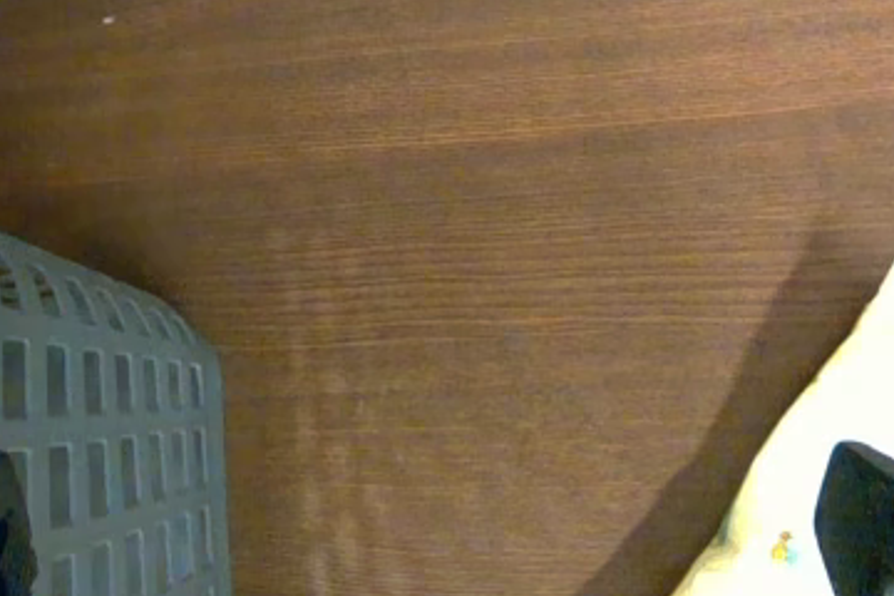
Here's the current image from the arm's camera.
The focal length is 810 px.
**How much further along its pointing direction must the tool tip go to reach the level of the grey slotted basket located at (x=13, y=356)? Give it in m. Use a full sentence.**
To be level with the grey slotted basket located at (x=13, y=356), the gripper must still advance 0.17 m.

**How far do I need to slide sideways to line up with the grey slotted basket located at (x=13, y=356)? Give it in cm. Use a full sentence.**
To line the gripper up with the grey slotted basket located at (x=13, y=356), it needs to move 15 cm to the left.

